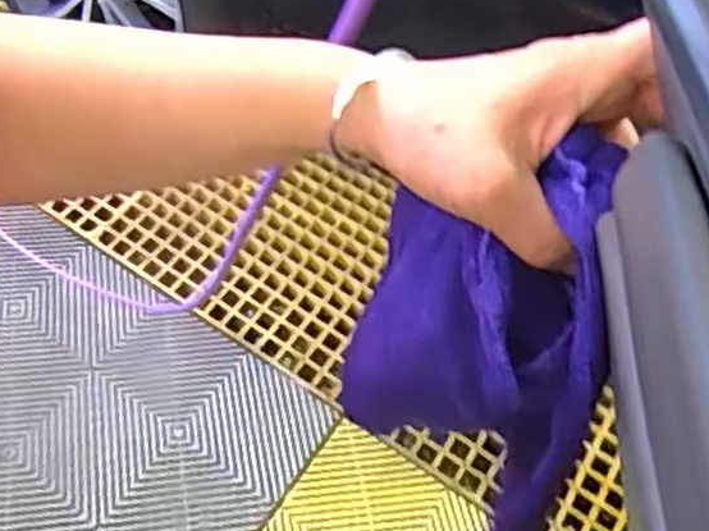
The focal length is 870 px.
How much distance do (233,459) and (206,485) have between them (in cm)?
6.0

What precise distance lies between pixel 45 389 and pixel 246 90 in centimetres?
130.0

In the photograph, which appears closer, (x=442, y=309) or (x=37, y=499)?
(x=442, y=309)

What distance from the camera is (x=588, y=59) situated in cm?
30.7

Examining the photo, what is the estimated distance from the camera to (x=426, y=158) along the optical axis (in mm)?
321

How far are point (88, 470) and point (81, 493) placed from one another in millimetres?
42

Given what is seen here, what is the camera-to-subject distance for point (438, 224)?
34.6cm

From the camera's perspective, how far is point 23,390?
1511 mm

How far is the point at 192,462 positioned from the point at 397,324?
1173mm

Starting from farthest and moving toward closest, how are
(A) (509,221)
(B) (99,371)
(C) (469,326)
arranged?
(B) (99,371)
(C) (469,326)
(A) (509,221)

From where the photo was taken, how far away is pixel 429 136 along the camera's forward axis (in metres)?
0.319

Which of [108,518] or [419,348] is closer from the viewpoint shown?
[419,348]

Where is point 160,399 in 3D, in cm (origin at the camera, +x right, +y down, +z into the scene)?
(-34.2, 23.6, 153.2)

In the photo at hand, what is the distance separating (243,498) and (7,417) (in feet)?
1.404

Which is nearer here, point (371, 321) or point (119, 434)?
point (371, 321)

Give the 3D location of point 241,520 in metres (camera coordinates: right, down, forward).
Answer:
(-0.185, 0.405, 1.434)

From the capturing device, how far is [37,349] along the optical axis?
5.116 ft

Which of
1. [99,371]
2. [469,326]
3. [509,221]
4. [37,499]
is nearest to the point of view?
[509,221]

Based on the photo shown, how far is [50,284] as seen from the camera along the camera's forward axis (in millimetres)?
1573

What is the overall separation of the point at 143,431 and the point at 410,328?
4.005 feet

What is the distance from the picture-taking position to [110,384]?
5.025 feet

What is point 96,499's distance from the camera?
4.620 feet

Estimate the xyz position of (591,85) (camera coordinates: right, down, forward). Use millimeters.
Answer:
(80, -62, 307)
